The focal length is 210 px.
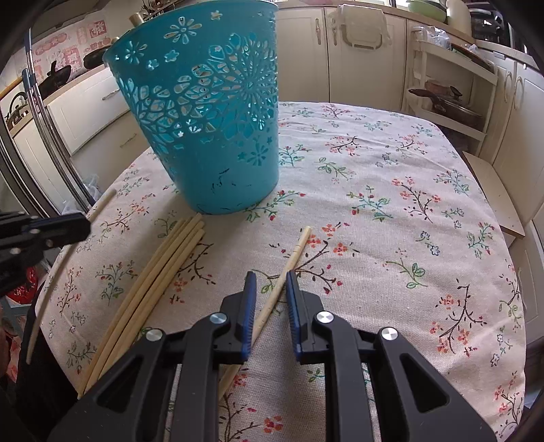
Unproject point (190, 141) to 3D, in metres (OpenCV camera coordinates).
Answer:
(-0.052, -0.054, 0.117)

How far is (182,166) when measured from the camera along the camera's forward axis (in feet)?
0.442

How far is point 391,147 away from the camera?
216 mm

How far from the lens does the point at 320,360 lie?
66mm

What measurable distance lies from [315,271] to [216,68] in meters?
0.137

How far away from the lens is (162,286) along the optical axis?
133mm

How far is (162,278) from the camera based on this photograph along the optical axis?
137 mm

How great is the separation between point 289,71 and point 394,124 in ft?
2.757

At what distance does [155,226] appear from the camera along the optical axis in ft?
0.586

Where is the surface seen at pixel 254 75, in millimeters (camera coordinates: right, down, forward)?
(-11, -93, 103)

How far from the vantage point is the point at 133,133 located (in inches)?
39.75

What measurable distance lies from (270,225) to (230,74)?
0.364 ft

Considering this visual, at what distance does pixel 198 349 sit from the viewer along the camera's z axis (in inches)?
2.37

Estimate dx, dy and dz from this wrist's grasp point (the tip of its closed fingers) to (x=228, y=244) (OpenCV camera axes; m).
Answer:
(-0.034, -0.024, 0.026)

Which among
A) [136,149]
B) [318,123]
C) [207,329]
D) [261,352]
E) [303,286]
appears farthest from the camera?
[136,149]

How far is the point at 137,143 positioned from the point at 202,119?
1356mm

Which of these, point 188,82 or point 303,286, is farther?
point 303,286

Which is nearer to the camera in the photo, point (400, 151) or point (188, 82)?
point (188, 82)

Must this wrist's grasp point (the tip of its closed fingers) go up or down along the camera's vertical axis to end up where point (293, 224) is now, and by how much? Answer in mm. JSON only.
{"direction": "up", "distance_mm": 39}

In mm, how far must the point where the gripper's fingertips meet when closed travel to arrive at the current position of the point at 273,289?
3

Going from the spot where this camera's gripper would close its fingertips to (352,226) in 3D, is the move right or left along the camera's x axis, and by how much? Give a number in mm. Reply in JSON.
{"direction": "right", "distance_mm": 60}

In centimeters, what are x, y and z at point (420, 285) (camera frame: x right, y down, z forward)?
(9.9, 3.8, 11.0)

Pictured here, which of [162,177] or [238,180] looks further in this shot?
[162,177]

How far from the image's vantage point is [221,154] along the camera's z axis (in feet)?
0.432

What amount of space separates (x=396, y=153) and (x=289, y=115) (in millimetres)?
179

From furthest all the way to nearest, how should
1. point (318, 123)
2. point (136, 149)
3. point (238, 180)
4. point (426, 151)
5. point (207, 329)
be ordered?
point (136, 149), point (318, 123), point (426, 151), point (238, 180), point (207, 329)

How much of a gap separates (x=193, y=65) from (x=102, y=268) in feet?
0.618
